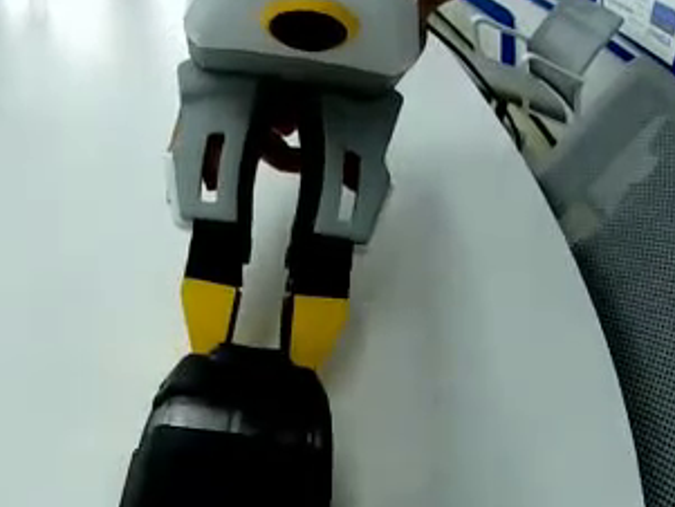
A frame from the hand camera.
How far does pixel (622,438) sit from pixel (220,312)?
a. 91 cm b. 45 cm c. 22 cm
c
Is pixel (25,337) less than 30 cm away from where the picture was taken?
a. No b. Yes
b
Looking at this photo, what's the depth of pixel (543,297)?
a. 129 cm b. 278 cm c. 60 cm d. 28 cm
d
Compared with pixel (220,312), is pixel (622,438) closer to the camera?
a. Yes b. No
b
